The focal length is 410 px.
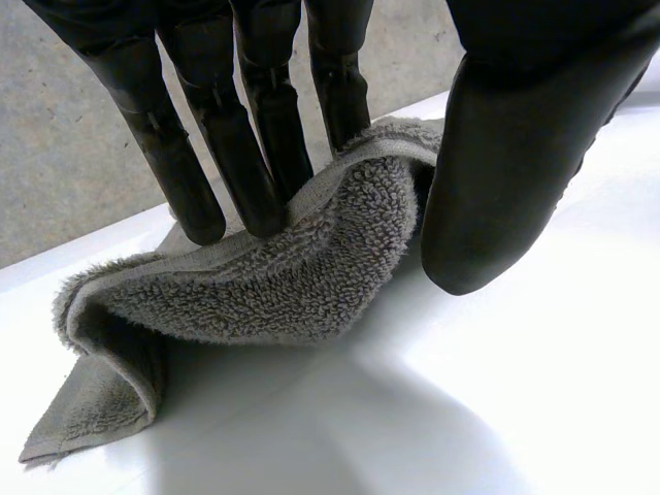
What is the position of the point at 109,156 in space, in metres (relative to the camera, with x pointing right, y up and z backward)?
(-0.325, 0.139, -0.591)

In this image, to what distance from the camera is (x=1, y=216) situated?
0.547 metres

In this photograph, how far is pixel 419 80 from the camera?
0.817m

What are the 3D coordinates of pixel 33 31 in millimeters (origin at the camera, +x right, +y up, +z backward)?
(-383, 283, -518)

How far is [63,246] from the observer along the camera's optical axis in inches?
22.73

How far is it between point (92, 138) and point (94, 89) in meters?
0.068

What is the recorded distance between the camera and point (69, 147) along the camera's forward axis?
56.6cm

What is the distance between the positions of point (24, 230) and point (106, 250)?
14.5cm

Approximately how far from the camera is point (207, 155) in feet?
2.161

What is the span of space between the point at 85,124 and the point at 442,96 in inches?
25.15

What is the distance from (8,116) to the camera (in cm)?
52.6

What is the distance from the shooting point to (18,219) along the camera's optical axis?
0.557 m

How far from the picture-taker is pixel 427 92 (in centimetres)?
83.3

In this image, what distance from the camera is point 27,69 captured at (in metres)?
0.524

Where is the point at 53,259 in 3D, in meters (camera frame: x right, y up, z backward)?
(-0.374, -0.011, -0.540)
